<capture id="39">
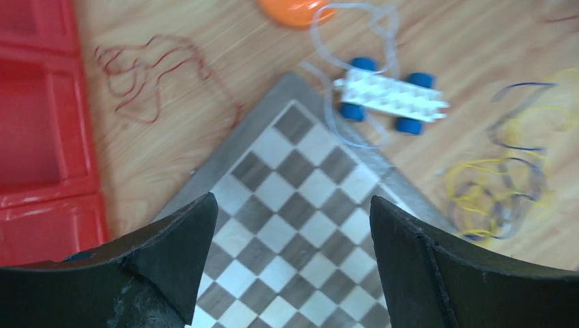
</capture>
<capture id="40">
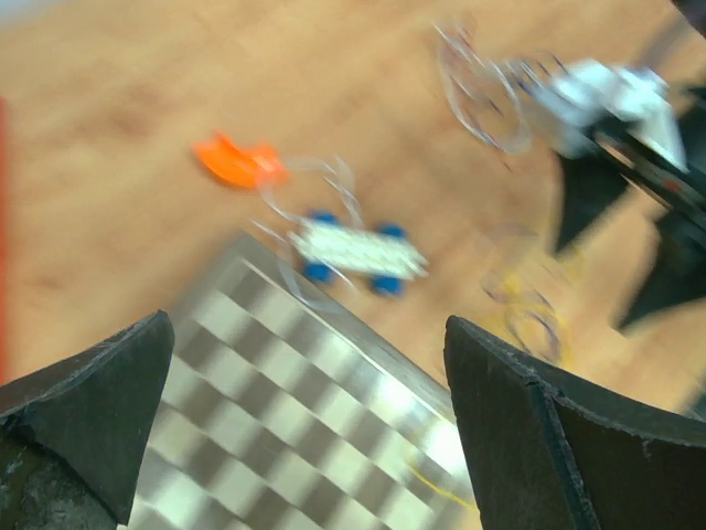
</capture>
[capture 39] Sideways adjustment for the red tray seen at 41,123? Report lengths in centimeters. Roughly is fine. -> left by 25
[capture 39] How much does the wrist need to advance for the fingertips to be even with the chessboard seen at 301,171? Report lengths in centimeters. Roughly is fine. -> 10
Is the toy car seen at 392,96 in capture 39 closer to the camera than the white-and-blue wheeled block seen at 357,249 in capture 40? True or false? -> True.
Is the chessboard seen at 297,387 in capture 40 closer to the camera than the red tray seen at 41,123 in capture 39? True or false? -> False.
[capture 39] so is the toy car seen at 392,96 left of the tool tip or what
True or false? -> False.
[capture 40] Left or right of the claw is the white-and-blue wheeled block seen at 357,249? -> right
